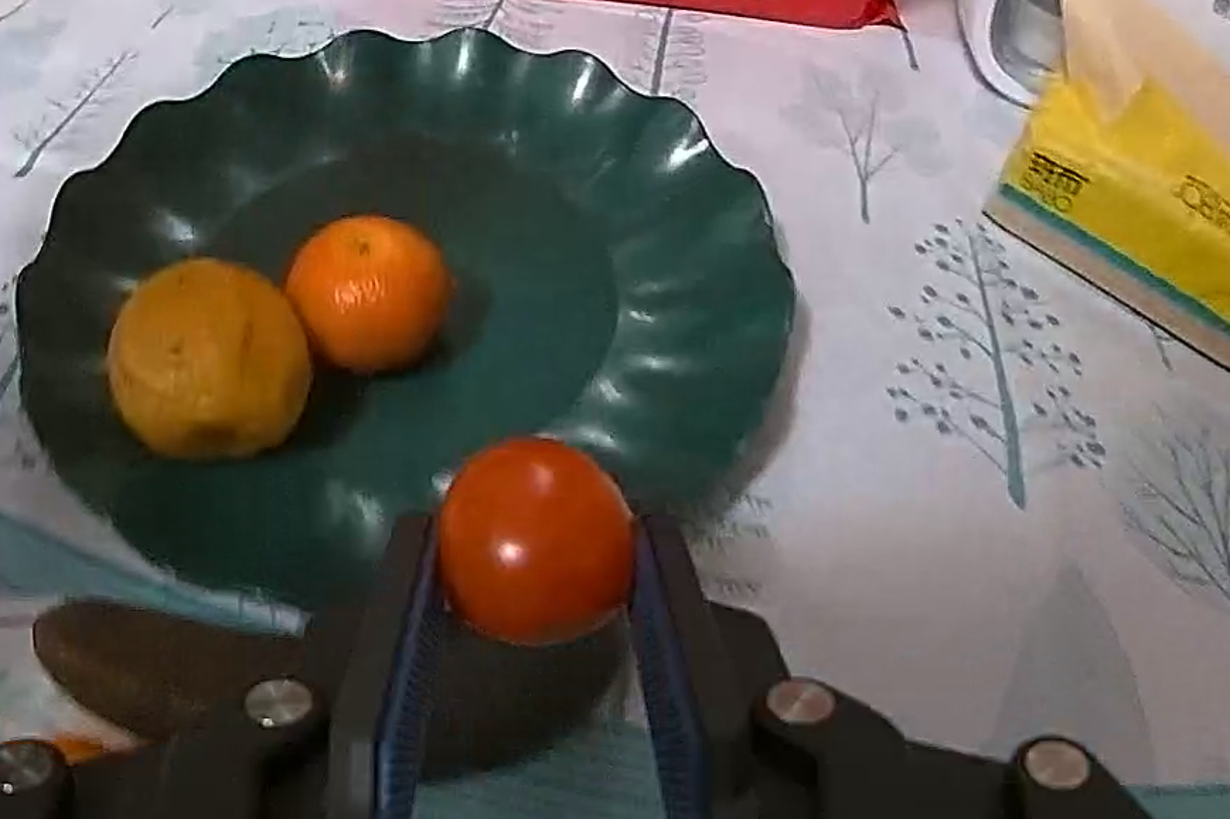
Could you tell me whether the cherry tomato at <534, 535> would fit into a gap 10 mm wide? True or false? false
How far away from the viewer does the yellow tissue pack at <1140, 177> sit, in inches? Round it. 11 in
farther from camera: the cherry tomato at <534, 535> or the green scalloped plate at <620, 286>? the green scalloped plate
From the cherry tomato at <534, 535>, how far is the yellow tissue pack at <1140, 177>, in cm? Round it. 29 cm
